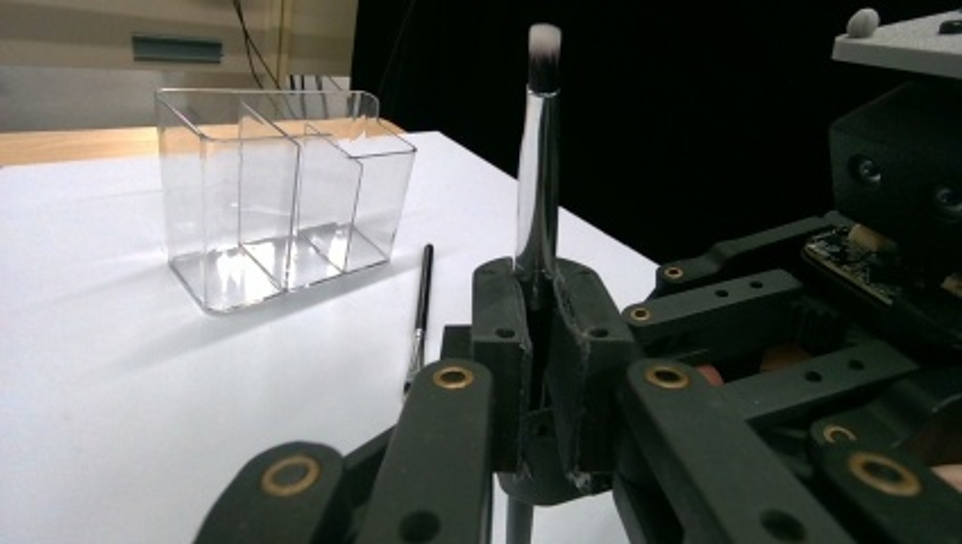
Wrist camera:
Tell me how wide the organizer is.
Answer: 13.1cm
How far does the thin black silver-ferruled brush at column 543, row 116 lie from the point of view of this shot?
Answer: 8.6cm
